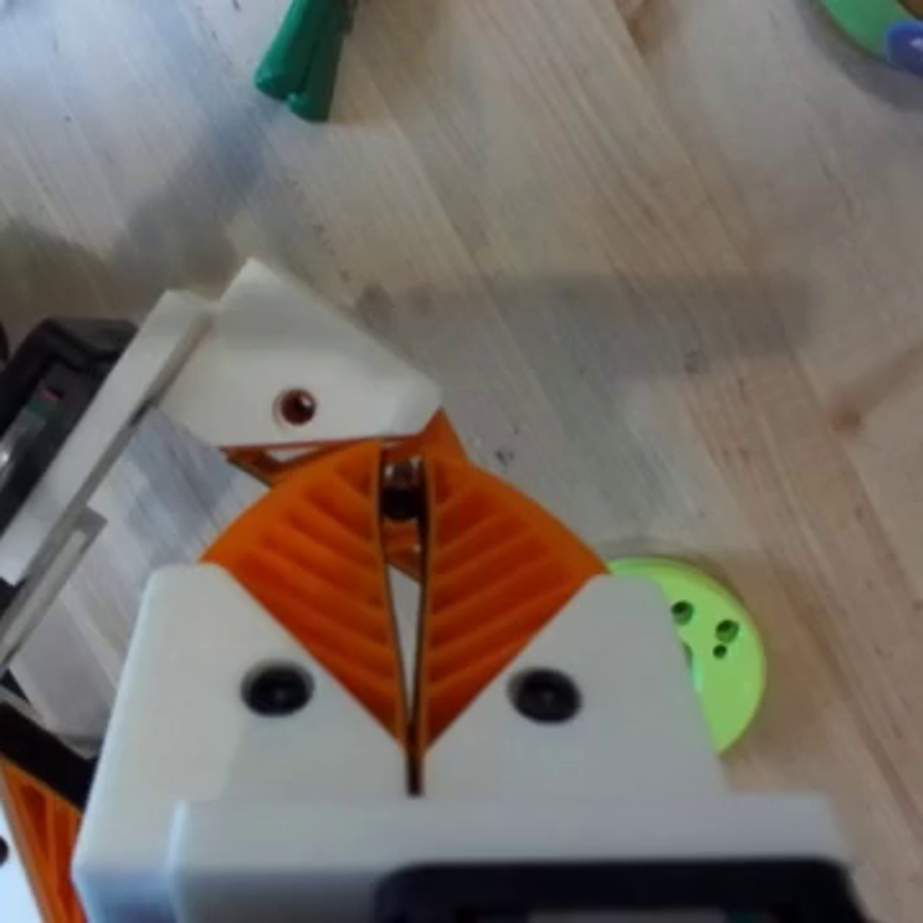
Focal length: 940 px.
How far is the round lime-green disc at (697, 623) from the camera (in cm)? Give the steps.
True size ~ 7.2 cm
Edges: (660, 560), (752, 714)
Size in the image = sqrt((752 - 660)**2 + (714 - 560)**2) = 179 px
Distance = focal length * true size / size in the image = 940 * 7.2 / 179 = 37.8 cm
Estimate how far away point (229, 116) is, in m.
0.38
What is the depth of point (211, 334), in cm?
20.6
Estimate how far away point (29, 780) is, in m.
0.23
